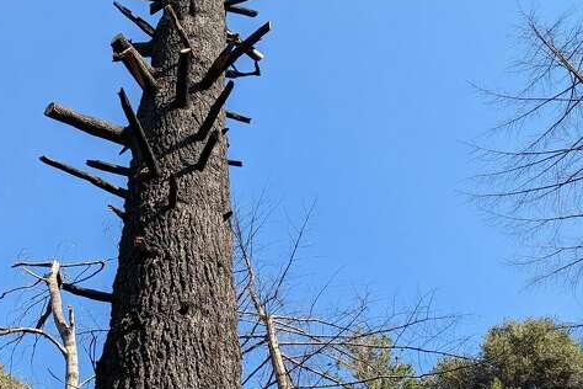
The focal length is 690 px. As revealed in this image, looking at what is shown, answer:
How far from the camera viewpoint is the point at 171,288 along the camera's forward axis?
258cm

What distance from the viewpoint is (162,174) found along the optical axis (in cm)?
300

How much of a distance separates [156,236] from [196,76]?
45.6 inches

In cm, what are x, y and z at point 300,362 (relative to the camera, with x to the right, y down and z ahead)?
(6, 127, 517)

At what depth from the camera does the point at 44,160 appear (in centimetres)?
340

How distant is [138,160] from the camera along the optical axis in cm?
323

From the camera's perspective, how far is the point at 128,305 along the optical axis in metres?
2.52

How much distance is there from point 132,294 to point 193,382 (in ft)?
1.57

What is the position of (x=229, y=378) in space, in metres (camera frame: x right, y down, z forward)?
(-0.23, 0.66, 2.42)

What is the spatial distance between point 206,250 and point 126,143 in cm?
82

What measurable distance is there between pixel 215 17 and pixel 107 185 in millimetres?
1395

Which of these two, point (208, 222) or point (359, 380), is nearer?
point (208, 222)

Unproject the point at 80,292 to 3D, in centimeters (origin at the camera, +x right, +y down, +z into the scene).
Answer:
(-100, 46, 314)

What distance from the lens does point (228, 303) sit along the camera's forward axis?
2753 millimetres

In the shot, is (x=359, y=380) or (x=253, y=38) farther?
(x=359, y=380)

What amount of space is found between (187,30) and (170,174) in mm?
1426

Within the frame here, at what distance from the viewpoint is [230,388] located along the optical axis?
93.6 inches

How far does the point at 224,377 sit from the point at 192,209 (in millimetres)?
818

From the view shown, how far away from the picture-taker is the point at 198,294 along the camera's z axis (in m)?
2.61

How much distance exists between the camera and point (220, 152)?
349 cm
